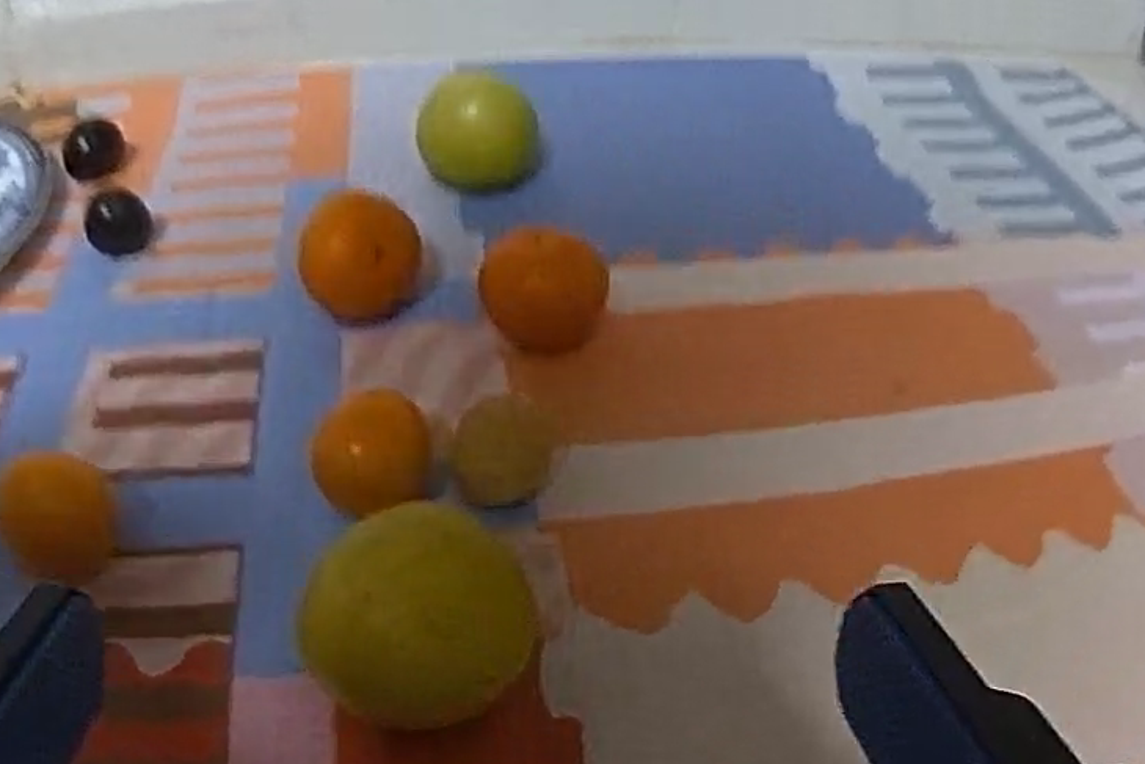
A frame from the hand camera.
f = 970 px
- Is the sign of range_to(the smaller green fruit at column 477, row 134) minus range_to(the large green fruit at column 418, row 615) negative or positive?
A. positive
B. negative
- A.
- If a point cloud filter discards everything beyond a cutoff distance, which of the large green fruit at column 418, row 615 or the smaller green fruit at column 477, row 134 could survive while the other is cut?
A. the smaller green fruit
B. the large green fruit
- B.
